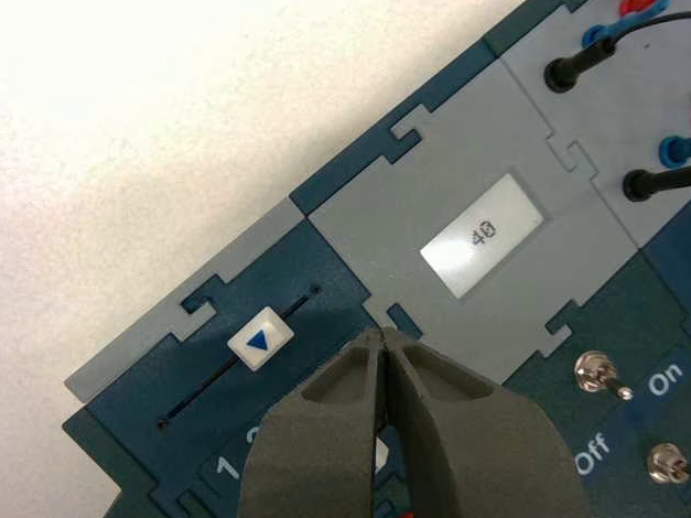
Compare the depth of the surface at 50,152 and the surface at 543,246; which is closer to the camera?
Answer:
the surface at 543,246
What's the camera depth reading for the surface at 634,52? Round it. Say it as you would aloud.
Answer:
eight inches
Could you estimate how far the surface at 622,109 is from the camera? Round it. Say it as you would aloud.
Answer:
eight inches
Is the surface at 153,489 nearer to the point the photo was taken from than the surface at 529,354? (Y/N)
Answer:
Y
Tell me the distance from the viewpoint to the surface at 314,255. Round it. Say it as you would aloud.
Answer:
seven inches
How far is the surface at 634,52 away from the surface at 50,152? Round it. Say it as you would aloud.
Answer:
eleven inches
